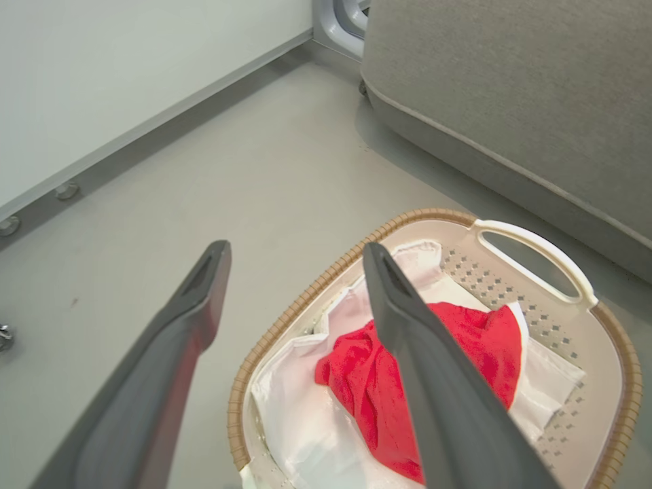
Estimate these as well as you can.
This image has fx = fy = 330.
Prompt: Find the real distance, not the image one, between point (286, 352) and point (349, 407). Tell me briefly.
Response: Estimated: 7.4 cm.

Prompt: Find the real distance, not the image one, between point (3, 170) and point (98, 236). Tell me briefly.
Response: Estimated: 13.8 cm.

Prompt: Find the real distance, not the image one, between point (418, 239) and point (576, 331). Tell me briefly.
Response: Estimated: 14.9 cm.

Prompt: Does point (349, 407) appear closer to the camera than point (3, 170) in this picture? Reply YES or NO.
Response: YES.

Prompt: What distance separates point (286, 352) from the camera? Tell me briefly.
Response: 27.9 cm from the camera.

